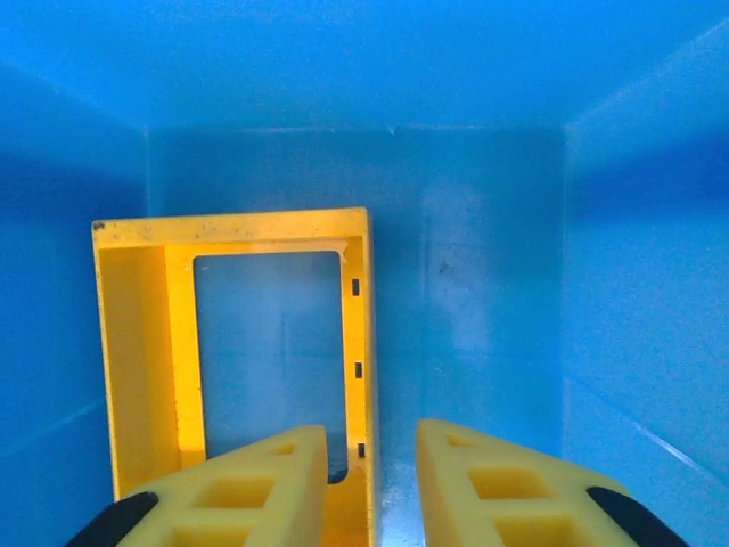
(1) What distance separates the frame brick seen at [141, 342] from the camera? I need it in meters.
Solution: 0.120
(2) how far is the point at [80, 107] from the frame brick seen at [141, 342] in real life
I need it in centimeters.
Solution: 6.2
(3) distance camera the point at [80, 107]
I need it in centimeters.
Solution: 11.0
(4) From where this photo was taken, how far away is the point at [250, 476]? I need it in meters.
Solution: 0.071
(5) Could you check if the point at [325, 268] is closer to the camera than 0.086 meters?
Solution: Nope.
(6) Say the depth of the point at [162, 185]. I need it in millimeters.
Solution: 133
